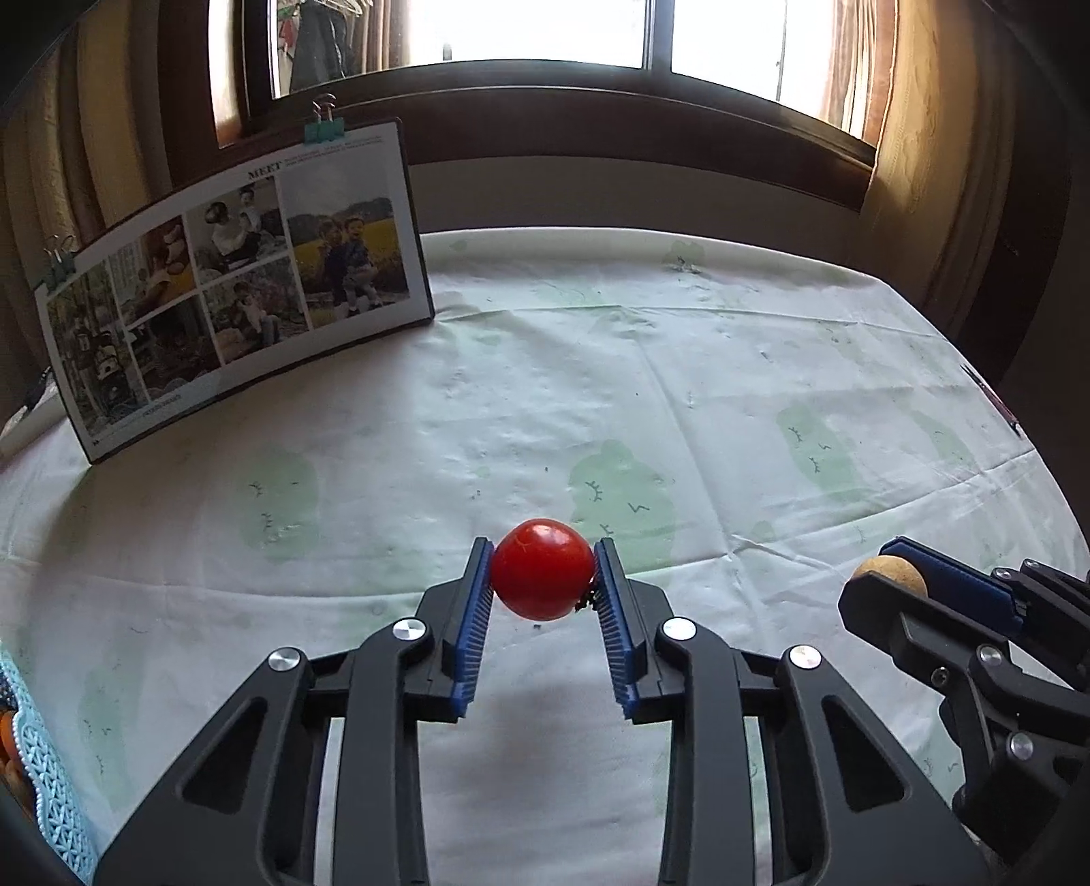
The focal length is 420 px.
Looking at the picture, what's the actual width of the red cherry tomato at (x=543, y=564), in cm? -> 2.7
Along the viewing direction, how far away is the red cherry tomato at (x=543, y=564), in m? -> 0.107
